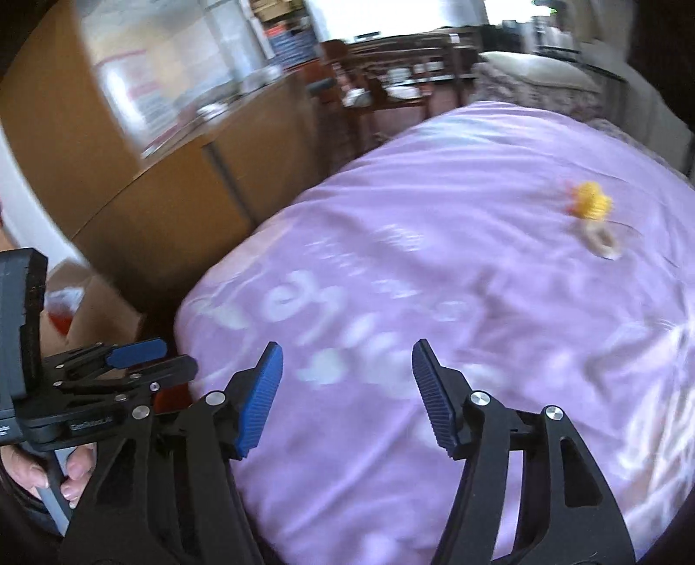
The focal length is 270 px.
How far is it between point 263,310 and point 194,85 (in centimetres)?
124.5

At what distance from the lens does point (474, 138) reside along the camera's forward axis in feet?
1.283

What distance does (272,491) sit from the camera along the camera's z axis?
161 mm

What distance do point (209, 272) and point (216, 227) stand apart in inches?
4.14

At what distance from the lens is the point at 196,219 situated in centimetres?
41.3

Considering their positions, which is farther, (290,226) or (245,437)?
(290,226)

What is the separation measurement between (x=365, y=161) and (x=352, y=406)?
380mm

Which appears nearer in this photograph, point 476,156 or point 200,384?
point 200,384

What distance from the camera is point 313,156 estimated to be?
997 millimetres

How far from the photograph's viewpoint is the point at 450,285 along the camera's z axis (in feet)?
0.766

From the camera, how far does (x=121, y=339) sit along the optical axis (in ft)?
1.425

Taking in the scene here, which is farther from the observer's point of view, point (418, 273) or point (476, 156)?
point (476, 156)

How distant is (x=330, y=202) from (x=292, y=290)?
0.483 ft

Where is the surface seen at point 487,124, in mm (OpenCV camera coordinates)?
(281, -313, 422)

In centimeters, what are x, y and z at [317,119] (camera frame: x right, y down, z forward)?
(-16.9, -86.8, 127.1)

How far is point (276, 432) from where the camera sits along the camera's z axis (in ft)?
0.638

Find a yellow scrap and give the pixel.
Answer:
(591, 201)

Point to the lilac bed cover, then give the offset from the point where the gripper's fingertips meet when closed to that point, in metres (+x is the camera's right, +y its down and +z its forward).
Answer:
(435, 183), offset (0.115, -0.166, 0.203)

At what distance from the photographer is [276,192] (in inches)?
21.77
